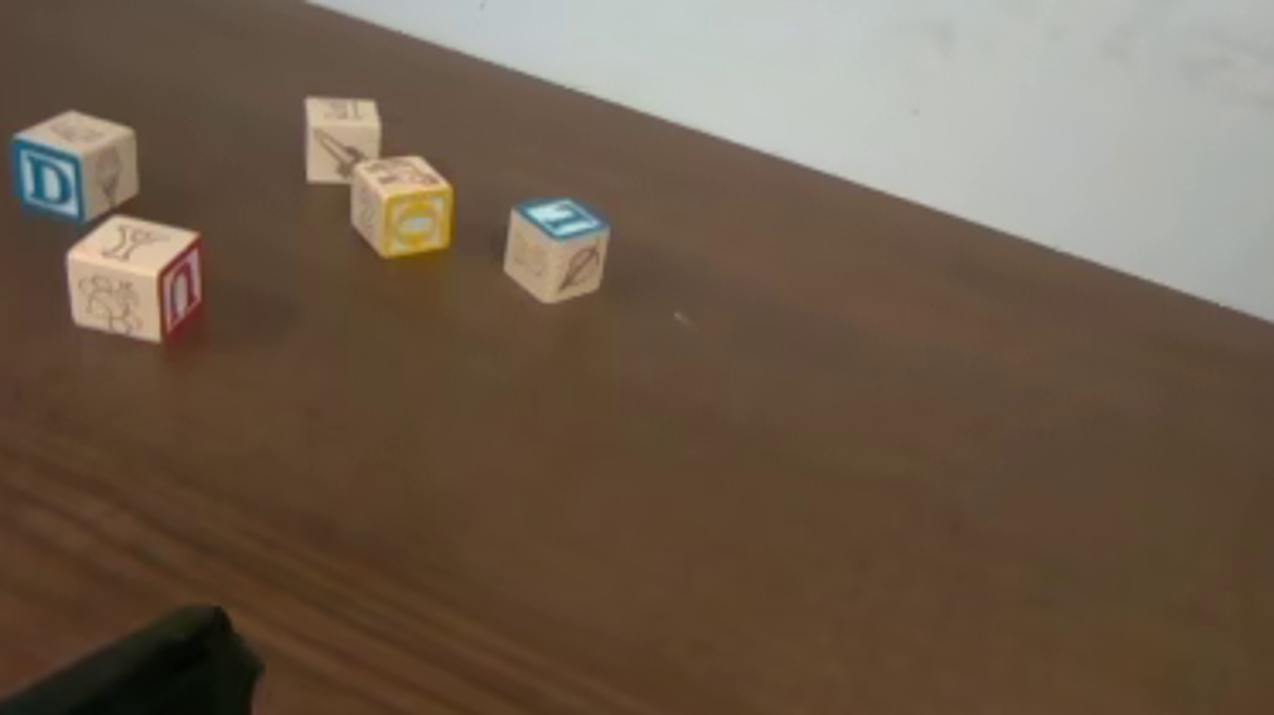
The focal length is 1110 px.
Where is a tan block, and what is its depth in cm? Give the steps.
Position in the image: (137, 280)
Edge pixels: (124, 335), (148, 222)
Size in pixels = √((148 - 124)² + (335 - 222)²) = 116 px
Actual size ≈ 4.0 cm
Distance = focal length · actual size / size in pixels = 1110 · 4.0 / 116 = 38.3 cm
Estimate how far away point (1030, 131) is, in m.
0.602
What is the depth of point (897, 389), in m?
0.462
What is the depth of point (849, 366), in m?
0.469
